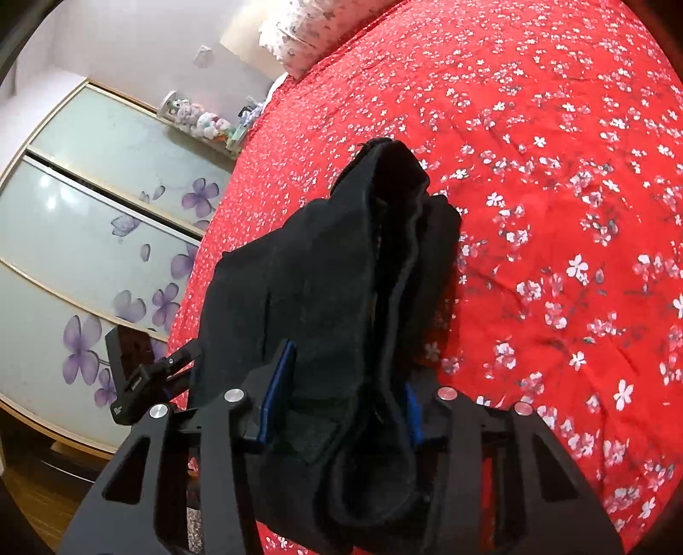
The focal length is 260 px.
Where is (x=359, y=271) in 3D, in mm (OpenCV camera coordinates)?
(7, -3, 101)

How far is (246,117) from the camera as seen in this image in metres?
1.441

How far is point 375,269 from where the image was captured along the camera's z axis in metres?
0.101

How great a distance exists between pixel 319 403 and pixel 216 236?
669 mm

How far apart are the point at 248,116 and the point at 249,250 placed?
165.6 centimetres

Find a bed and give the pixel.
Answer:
[555,127]

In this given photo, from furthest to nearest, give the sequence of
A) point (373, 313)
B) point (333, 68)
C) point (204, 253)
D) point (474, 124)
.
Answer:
1. point (204, 253)
2. point (333, 68)
3. point (474, 124)
4. point (373, 313)

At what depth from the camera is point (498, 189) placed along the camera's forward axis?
12.4 cm

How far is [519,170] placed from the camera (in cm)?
11.6

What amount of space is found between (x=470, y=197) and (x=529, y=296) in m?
0.073

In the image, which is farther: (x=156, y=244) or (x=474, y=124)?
(x=156, y=244)

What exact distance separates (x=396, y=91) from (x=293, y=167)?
213 millimetres

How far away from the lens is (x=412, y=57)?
268 mm

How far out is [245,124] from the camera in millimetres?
1439

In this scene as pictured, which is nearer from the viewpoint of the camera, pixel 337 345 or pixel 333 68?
pixel 337 345

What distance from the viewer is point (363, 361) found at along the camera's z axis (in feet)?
0.283

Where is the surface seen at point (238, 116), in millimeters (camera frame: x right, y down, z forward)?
(-759, -1190, 1566)

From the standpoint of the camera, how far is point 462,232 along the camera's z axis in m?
0.133
